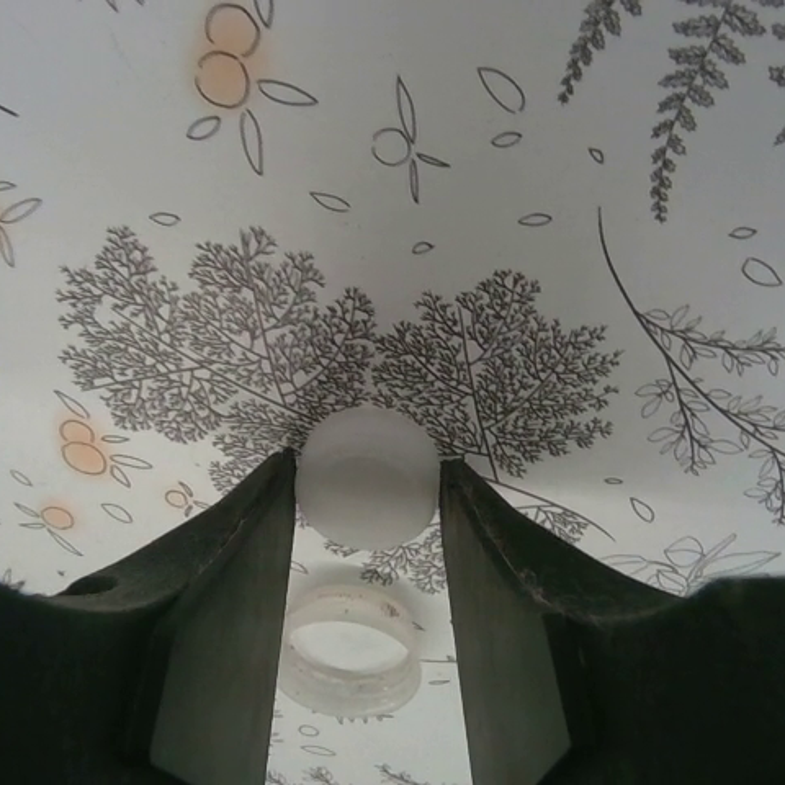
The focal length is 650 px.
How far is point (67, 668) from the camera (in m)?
0.047
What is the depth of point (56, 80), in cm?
11.4
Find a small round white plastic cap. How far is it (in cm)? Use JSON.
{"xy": [368, 465], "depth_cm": 13.6}
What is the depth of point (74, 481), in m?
0.163
